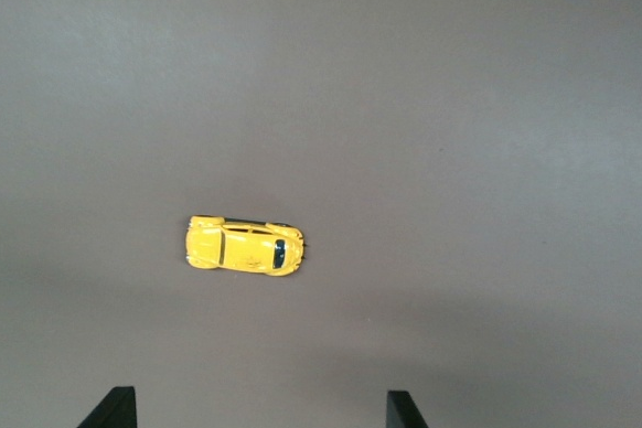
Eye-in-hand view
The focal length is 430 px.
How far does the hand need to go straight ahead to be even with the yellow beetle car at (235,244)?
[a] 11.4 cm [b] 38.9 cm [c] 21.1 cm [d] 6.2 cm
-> c
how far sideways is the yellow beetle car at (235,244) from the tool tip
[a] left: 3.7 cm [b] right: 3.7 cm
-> a
